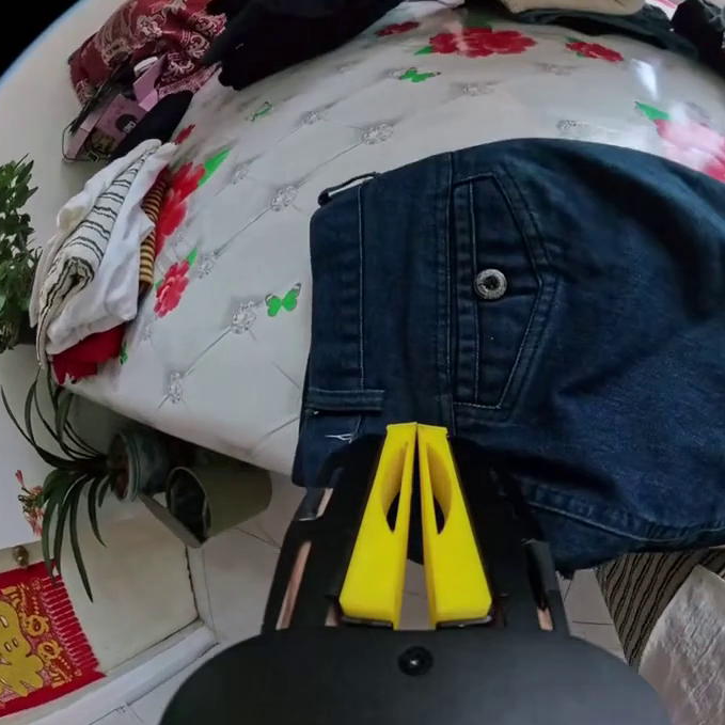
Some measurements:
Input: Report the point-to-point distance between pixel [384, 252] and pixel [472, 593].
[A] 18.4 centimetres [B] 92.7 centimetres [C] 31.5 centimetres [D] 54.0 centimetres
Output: [A] 18.4 centimetres
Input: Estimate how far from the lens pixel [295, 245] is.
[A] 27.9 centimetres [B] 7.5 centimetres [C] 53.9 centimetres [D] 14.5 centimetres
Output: [A] 27.9 centimetres
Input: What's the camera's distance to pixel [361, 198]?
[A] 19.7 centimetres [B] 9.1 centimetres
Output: [A] 19.7 centimetres
